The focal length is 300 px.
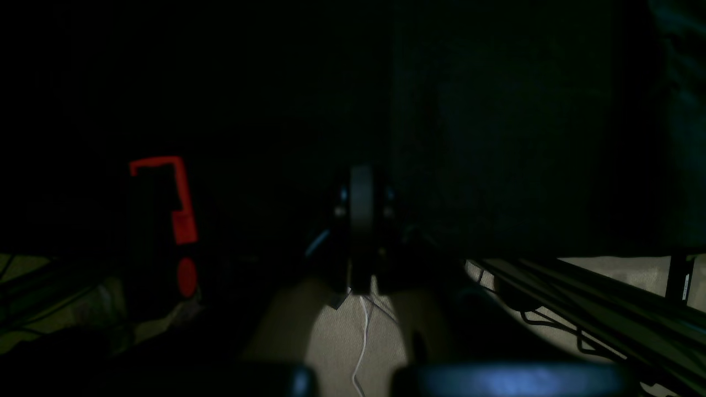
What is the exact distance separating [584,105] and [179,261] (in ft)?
0.933

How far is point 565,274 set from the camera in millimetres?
424

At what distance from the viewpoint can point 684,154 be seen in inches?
8.38

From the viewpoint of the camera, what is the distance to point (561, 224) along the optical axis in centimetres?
21.9

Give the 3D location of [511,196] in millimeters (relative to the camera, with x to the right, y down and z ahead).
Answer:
(108, -4, 212)

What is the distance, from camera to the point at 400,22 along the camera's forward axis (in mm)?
193

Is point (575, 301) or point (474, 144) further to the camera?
point (575, 301)

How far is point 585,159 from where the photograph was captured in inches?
8.45

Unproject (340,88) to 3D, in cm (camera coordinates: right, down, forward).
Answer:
(-1.2, -7.3, 19.2)

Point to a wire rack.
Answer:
[607,309]

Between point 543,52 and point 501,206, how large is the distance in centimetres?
10.9

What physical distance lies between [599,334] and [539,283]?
0.104m

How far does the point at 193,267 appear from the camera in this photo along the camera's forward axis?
6.87 inches

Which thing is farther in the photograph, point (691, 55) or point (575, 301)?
point (575, 301)

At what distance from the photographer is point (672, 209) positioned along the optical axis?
0.711 ft

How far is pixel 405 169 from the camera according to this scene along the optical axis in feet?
0.660

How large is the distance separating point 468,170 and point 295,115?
0.121m
